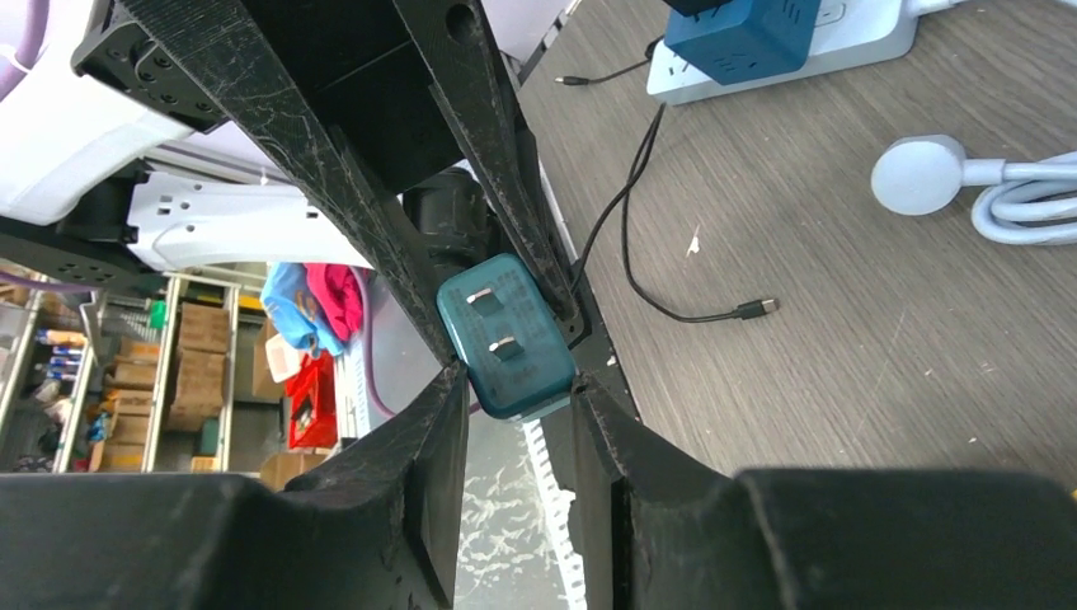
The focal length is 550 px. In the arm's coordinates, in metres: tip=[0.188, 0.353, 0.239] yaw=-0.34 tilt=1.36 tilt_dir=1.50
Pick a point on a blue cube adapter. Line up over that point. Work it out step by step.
Blue cube adapter: at (506, 337)
Going straight down, the gripper lands at: (862, 439)
Error right in the image ≈ 0.007 m (as if seen from straight overhead; perspective puts the point's pixel left of the landing spot)
Error up in the image ≈ 0.007 m
Image right, in the arm's axes = (cos(yaw), sin(yaw)) = (cos(-0.34), sin(-0.34)) = (0.943, -0.333)
Image up, in the arm's axes = (-sin(yaw), cos(yaw)) = (0.333, 0.943)
Move = error right · image right + error up · image up = 0.007 · (0.943, -0.333) + 0.007 · (0.333, 0.943) = (0.009, 0.004) m
Target = tip + move = (0.188, 0.353) + (0.009, 0.004) = (0.197, 0.357) m
Length of the move = √(0.009² + 0.004²) = 0.010 m
Lined up before the move (within 0.02 m)? 0.010 < 0.02, so yes
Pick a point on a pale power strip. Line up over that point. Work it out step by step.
Pale power strip: at (865, 28)
Going straight down, the gripper lands at: (862, 439)
Error right in the image ≈ 0.058 m
Error up in the image ≈ 0.206 m
Image right, in the arm's axes = (cos(yaw), sin(yaw)) = (cos(-0.34), sin(-0.34)) = (0.943, -0.333)
Image up, in the arm's axes = (-sin(yaw), cos(yaw)) = (0.333, 0.943)
Move = error right · image right + error up · image up = 0.058 · (0.943, -0.333) + 0.206 · (0.333, 0.943) = (0.123, 0.175) m
Target = tip + move = (0.188, 0.353) + (0.123, 0.175) = (0.311, 0.528) m
Length of the move = √(0.123² + 0.175²) = 0.214 m
Lined up before the move (within 0.02 m)? 0.214 ≥ 0.02, so no
